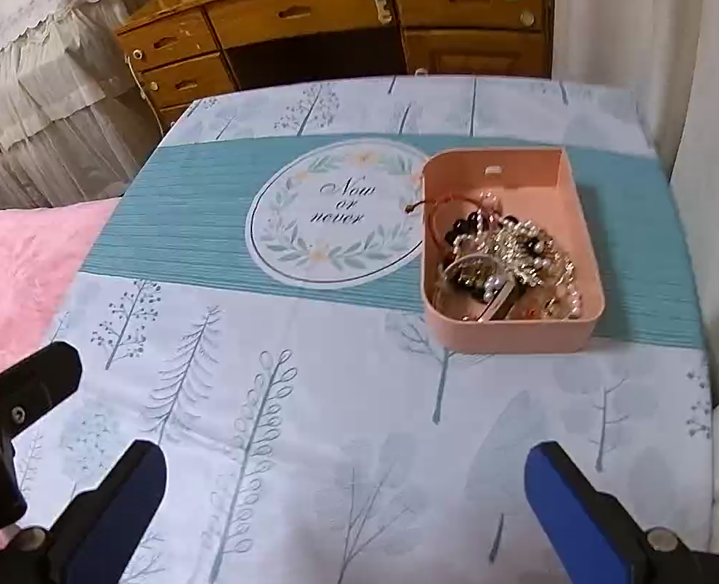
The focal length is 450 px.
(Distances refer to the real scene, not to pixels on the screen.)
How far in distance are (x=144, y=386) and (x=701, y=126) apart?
1.766 ft

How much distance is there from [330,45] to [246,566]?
1100 mm

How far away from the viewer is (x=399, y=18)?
2.892ft

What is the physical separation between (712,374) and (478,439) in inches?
8.29

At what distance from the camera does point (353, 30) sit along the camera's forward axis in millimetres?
939

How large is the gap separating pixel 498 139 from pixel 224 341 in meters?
0.345

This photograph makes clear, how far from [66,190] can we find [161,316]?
5.092 feet

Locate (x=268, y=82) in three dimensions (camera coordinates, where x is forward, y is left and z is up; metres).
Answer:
(1.160, 0.256, 0.604)

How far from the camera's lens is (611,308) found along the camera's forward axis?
1.020 ft

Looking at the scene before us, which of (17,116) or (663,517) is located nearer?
(663,517)

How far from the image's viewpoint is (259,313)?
37.7 centimetres

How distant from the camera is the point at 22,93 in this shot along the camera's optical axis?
113.2 cm

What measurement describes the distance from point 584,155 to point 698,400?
0.273 m

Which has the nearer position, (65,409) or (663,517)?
(663,517)

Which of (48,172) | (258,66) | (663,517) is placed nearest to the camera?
(663,517)

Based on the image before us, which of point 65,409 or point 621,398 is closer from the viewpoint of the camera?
point 621,398

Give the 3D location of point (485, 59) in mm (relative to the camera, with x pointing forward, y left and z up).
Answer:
(910, -295, 543)

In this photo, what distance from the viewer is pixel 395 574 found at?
0.787 feet

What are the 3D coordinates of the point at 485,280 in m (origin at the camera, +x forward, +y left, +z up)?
(0.325, -0.094, 0.010)

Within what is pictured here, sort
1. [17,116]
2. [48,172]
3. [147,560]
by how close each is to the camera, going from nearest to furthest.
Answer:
[147,560] < [17,116] < [48,172]

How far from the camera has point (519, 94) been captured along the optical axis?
48.8 centimetres

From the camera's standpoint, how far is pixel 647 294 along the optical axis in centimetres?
31.0

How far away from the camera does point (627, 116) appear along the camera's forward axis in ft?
1.424
